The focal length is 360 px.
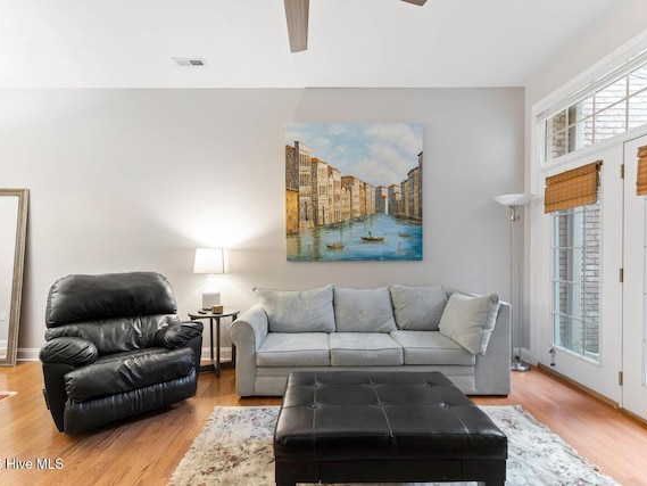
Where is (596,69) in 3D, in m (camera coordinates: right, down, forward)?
(2.24, -1.42, 2.93)

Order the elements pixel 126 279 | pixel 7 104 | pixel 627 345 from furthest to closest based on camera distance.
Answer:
pixel 7 104
pixel 126 279
pixel 627 345

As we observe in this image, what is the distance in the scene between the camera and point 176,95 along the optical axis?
12.8ft

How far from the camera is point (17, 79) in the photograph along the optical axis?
3697 mm

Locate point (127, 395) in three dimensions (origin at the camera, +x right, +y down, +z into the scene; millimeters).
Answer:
(-1368, 1065, 2491)

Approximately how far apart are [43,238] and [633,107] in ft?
18.3

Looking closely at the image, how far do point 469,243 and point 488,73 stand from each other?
1739 millimetres

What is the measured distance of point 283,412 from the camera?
1.83 metres

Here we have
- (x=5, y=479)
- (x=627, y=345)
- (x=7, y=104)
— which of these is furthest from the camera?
(x=7, y=104)

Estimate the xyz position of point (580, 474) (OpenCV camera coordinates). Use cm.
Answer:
(139, 125, 194)

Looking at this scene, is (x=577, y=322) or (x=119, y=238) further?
(x=119, y=238)

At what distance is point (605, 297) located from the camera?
9.38 feet

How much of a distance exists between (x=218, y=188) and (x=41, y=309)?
7.67ft

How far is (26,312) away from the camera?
12.7ft

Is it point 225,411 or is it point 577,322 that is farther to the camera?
point 577,322

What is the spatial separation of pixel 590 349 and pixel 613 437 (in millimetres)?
873

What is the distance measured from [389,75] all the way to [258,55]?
132 cm

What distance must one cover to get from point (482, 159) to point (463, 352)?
7.05ft

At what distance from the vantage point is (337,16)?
2684 millimetres

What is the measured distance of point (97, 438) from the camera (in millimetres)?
2337

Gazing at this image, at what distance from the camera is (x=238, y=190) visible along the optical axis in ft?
12.9

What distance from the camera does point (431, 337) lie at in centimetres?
319

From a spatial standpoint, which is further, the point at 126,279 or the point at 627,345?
the point at 126,279
